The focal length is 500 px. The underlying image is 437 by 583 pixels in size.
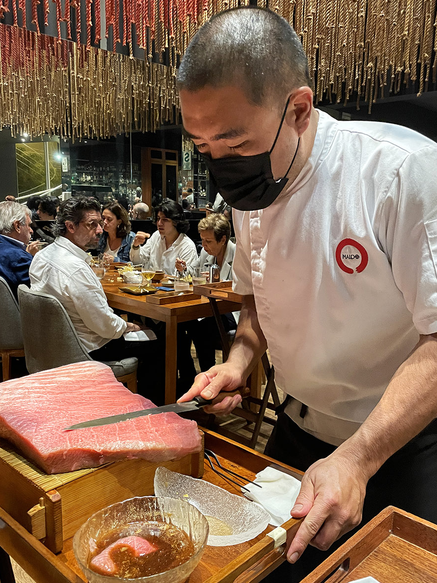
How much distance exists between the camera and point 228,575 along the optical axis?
69cm

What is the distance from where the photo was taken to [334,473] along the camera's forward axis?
2.60 feet

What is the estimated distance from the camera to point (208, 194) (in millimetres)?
7506

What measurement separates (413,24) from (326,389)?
2.26 m

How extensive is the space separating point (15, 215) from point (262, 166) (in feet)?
10.8

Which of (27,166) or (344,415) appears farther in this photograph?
(27,166)

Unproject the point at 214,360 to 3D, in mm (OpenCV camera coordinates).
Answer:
(-34, 561, 4039)

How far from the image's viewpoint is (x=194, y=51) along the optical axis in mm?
919

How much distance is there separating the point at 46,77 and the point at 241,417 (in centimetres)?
339

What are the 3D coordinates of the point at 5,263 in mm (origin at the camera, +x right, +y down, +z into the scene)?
(-1552, -201, 3599)

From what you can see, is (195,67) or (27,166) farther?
(27,166)

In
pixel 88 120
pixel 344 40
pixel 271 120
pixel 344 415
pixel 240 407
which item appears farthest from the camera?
pixel 88 120

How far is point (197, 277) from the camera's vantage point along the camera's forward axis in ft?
12.3

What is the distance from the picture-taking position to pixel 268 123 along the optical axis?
0.94 metres

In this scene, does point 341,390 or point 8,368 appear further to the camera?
point 8,368

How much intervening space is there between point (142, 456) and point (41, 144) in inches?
298

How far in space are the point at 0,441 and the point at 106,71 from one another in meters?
4.25

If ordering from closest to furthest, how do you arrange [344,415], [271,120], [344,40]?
[271,120]
[344,415]
[344,40]

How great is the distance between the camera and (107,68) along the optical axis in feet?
14.7

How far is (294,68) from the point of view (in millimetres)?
961

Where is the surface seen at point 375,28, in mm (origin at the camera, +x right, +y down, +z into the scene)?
(833, -1389, 2656)

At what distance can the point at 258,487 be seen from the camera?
95 cm

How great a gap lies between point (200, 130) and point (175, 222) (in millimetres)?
3998
